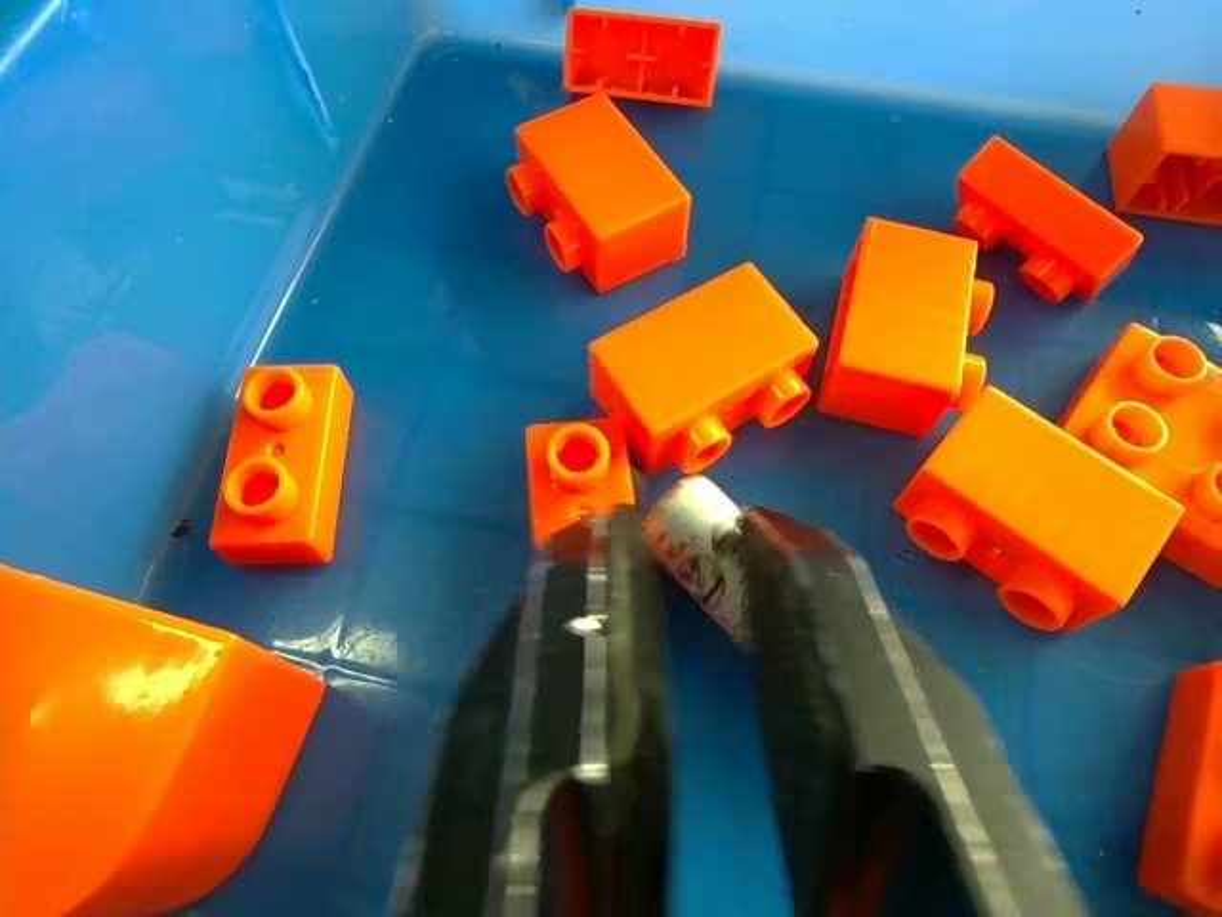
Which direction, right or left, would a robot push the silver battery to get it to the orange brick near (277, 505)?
left
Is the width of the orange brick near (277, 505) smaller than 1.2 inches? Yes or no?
yes
